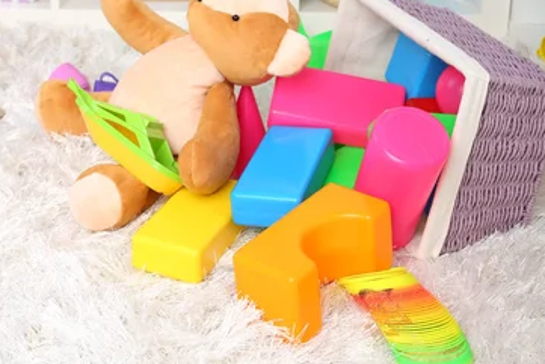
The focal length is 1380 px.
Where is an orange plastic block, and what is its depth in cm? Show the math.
Position in the image: (313, 256)
Opposite edges: (252, 301), (385, 201)
Size in pixels = sqrt((385 - 252)^2 + (301 - 201)^2) = 166 px
Actual size: about 19.4 cm
Distance = focal length * actual size / size in pixels = 1380 * 19.4 / 166 = 161.3 cm
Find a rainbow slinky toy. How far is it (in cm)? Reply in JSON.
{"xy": [412, 322], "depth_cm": 155.8}
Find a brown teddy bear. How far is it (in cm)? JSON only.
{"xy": [181, 88], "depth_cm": 183.8}
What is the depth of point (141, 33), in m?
1.94
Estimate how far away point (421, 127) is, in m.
1.67
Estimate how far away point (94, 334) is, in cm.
155.0
